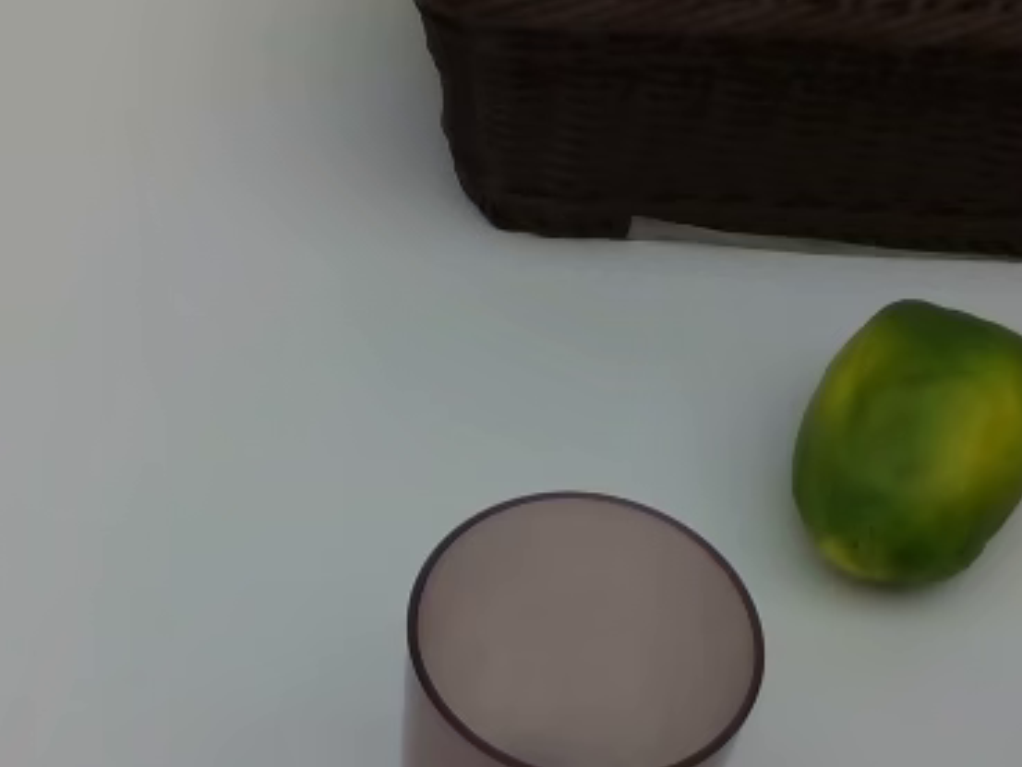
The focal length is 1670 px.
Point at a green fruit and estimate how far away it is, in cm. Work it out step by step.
Pixel: (934, 413)
Opposite edges: (856, 573), (981, 323)
Size in pixels = √((981 − 856)² + (573 − 323)²) = 280 px
True size ≈ 7.3 cm
Depth = focal length × true size ÷ size in pixels = 1670 × 7.3 ÷ 280 = 43.5 cm
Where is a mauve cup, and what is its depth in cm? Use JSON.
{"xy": [583, 635], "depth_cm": 37.1}
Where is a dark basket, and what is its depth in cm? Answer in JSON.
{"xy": [1015, 92], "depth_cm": 47.8}
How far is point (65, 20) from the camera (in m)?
0.581
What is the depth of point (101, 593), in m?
0.445
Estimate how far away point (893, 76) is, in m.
0.472
